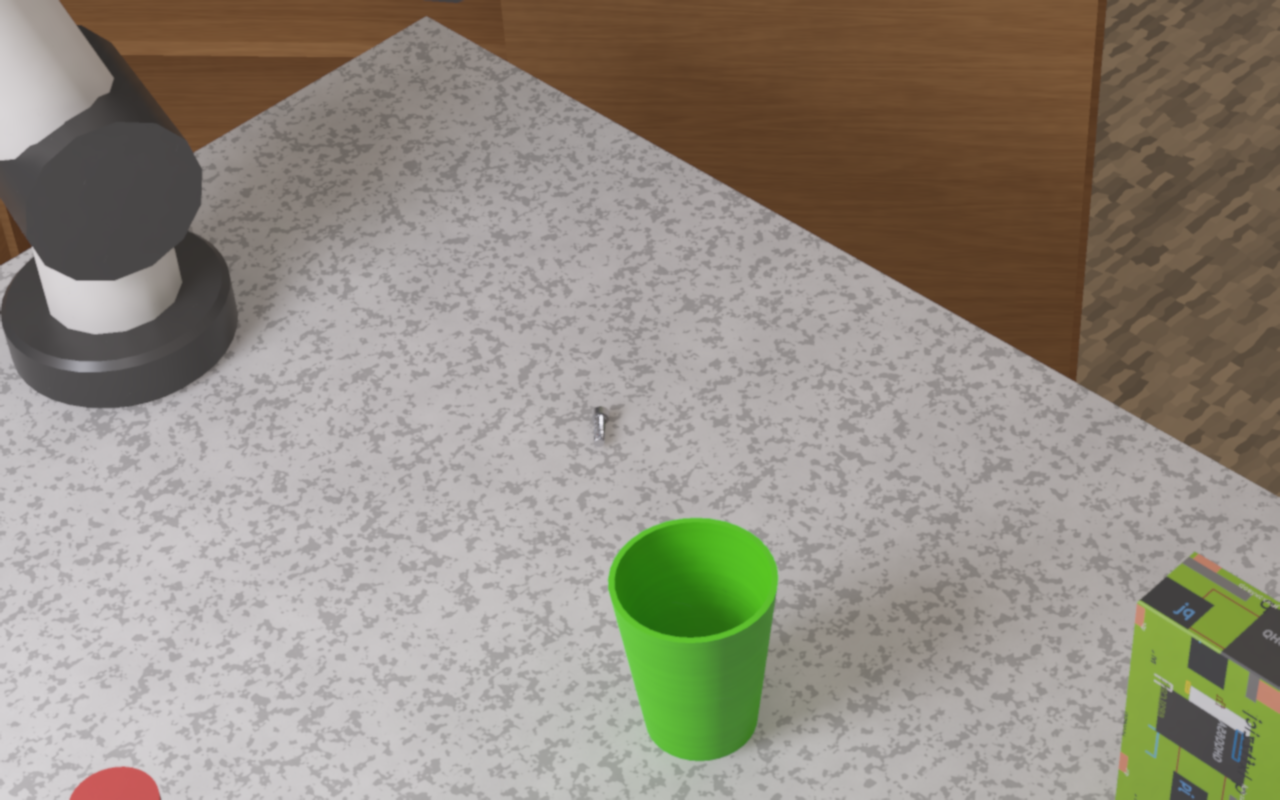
how far is the cup at x=694, y=600 from the bolt at x=599, y=424 in real life
a) 0.1 metres
b) 0.3 metres
c) 0.2 metres
c
How far back from the lens is the cup at x=694, y=600?
a) 0.4 metres
b) 0.7 metres
c) 1.2 metres
c
Which has the lower depth value, pixel x=1153, y=274 or pixel x=451, y=532?
a) pixel x=1153, y=274
b) pixel x=451, y=532
b
How much is the distance from pixel x=594, y=411 to pixel x=118, y=607? Give it in meters.
0.3 metres
